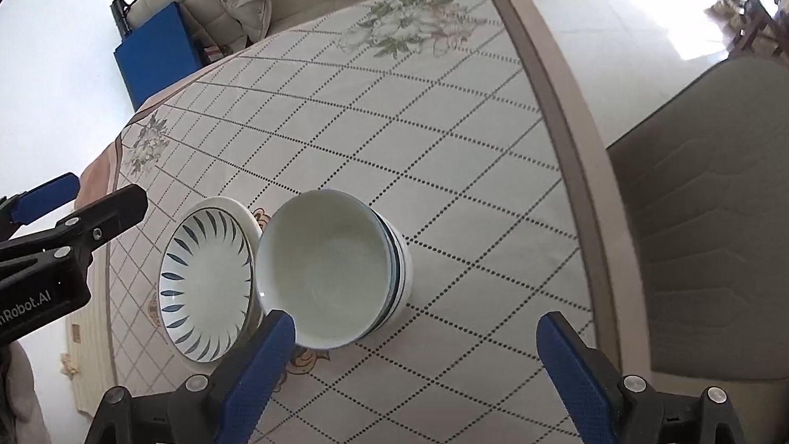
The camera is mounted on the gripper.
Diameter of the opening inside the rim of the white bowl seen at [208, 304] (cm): 17.6
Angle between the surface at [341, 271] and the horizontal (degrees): 15
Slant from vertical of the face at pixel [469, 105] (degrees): 90
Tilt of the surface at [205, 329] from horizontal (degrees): 13
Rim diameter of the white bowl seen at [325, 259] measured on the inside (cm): 10.6
